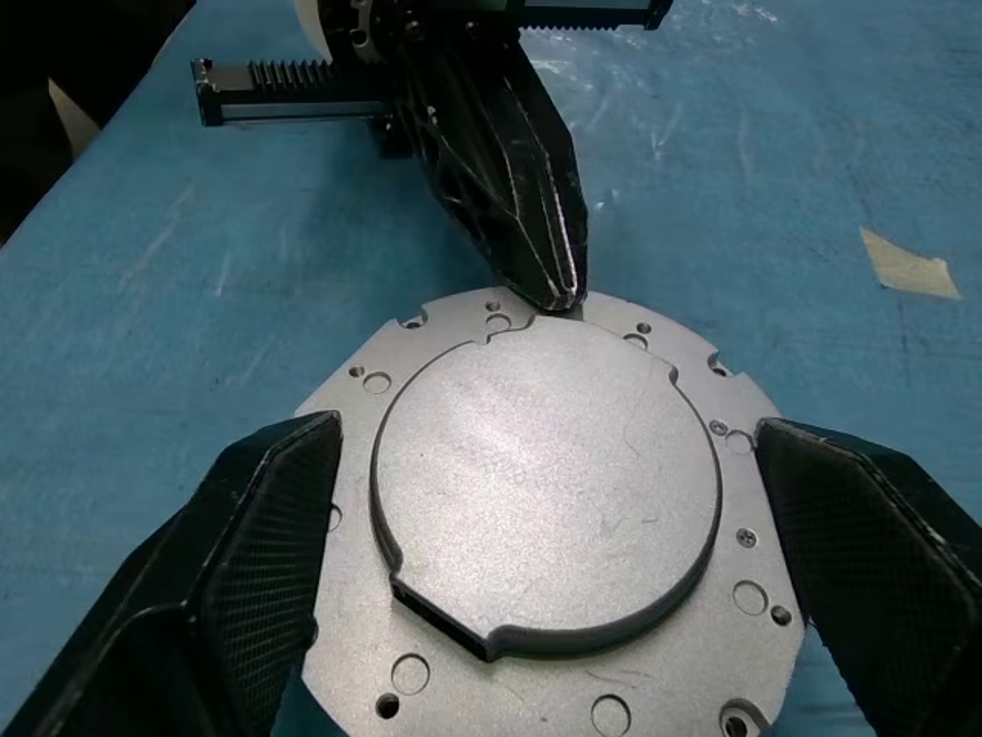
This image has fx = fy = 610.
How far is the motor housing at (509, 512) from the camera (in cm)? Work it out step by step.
Physical size ≈ 6.7 cm
Endpoints: (338, 513), (771, 511)
Size in the image = sqrt((771 - 338)^2 + (513 - 511)^2) = 433 px
Distance = focal length * physical size / size in the image = 610 * 6.7 / 433 = 9.4 cm
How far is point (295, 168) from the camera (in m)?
0.184
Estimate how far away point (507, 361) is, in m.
0.104
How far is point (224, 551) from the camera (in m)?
0.062
